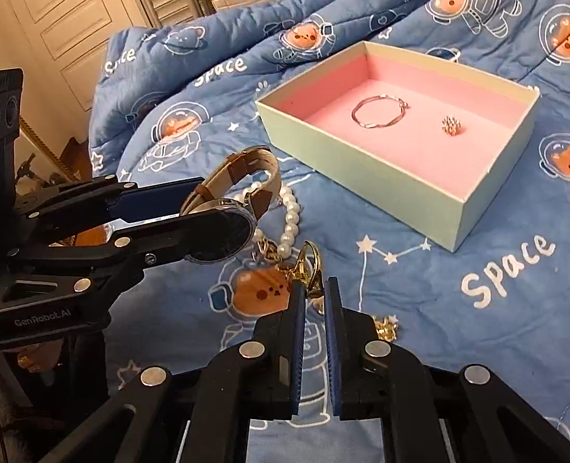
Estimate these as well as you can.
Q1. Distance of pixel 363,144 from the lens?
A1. 266mm

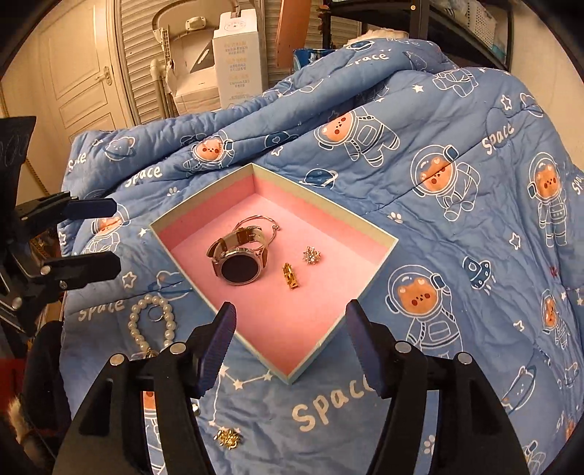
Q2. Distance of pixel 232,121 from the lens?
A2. 322mm

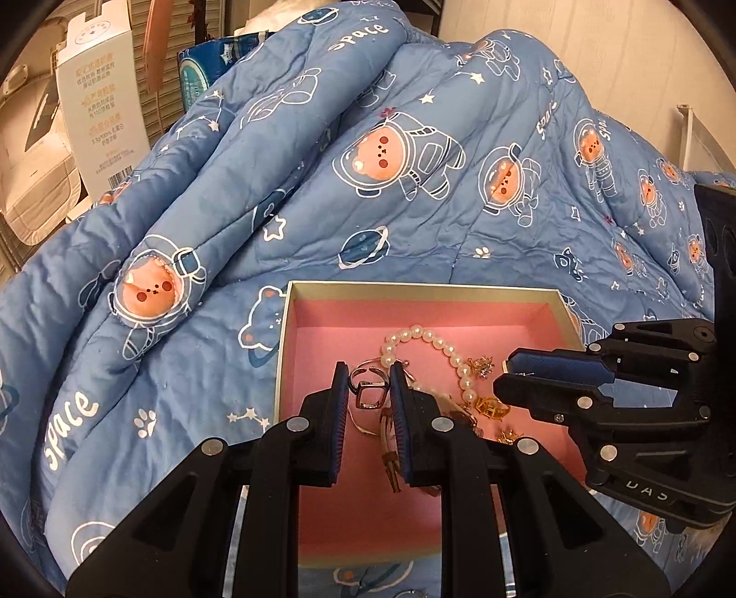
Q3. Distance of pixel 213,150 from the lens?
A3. 208mm

